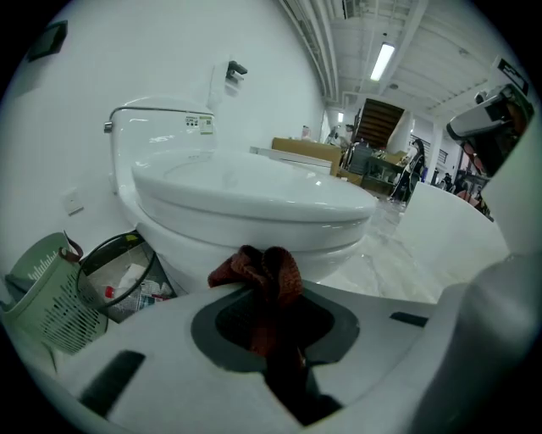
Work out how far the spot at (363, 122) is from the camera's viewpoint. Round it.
I'd say 3.3 metres.

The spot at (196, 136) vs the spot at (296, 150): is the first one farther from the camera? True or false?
False.

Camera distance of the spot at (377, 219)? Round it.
Estimated at 1.3 metres.

